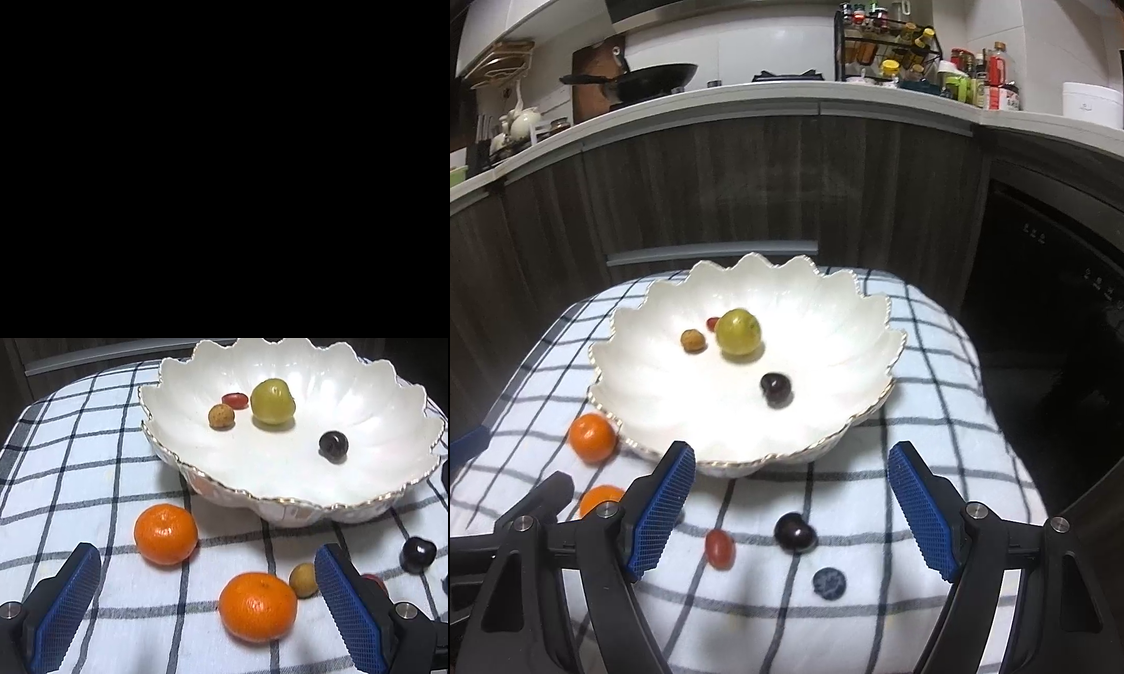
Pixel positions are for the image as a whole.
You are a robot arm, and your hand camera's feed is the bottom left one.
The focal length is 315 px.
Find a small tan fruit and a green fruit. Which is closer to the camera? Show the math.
Small tan fruit: pixel (302, 580), depth ≈ 18.5 cm
Green fruit: pixel (272, 402), depth ≈ 30.2 cm
Comparison: 18.5 < 30.2
Answer: small tan fruit
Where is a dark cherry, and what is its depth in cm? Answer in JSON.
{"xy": [333, 445], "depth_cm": 27.3}
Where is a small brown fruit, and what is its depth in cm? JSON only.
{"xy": [222, 416], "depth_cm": 31.6}
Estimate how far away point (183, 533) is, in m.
0.208
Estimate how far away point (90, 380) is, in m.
0.449
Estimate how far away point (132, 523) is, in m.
0.247
